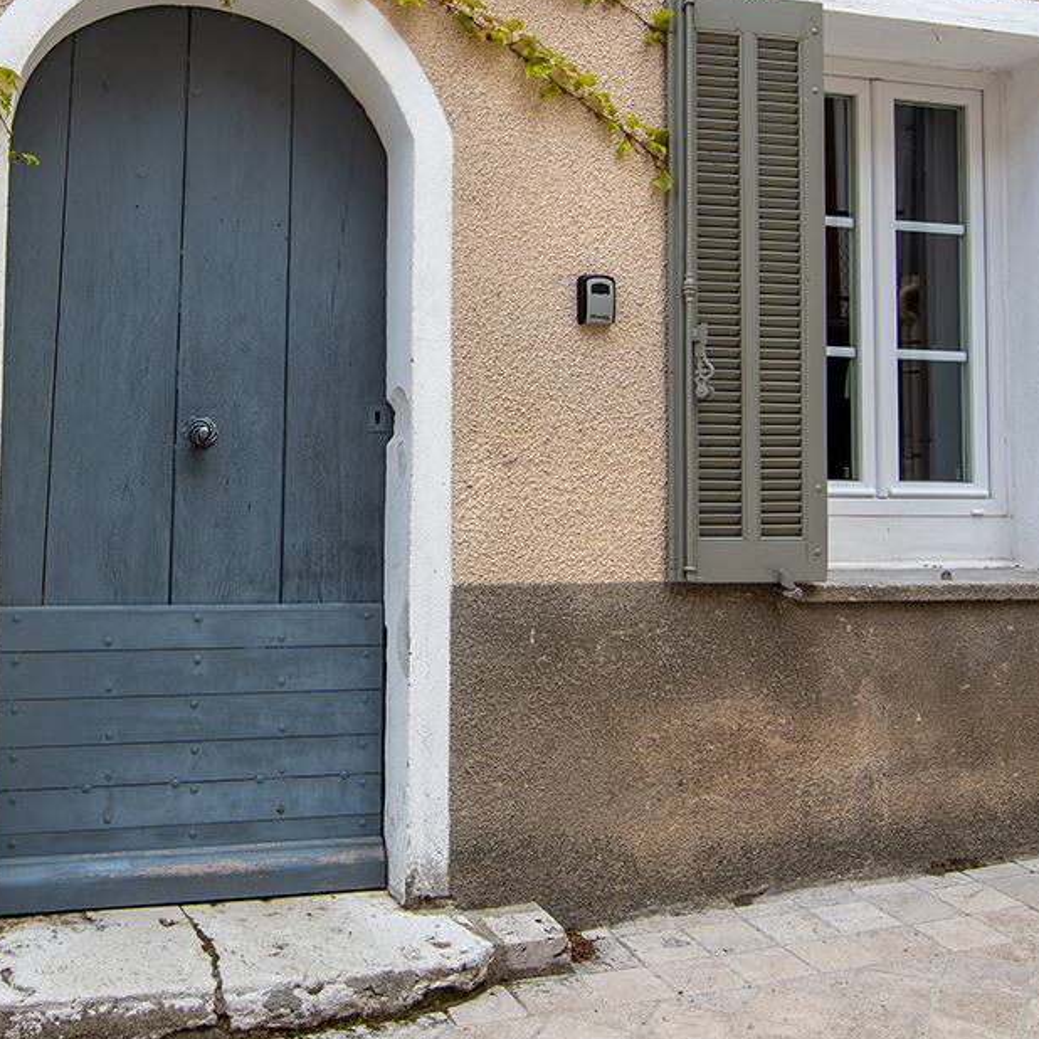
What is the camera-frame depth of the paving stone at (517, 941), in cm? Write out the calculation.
Opposite edges: (464, 913), (571, 968)
Physical size parallel to the image plane ≈ 29.5 cm
Size in the image = √((571 − 464)² + (968 − 913)²) = 120 px
Focal length ≈ 1200 px
Depth = focal length × physical size ÷ size in the image = 1200 × 29.5 ÷ 120 = 295.0 cm
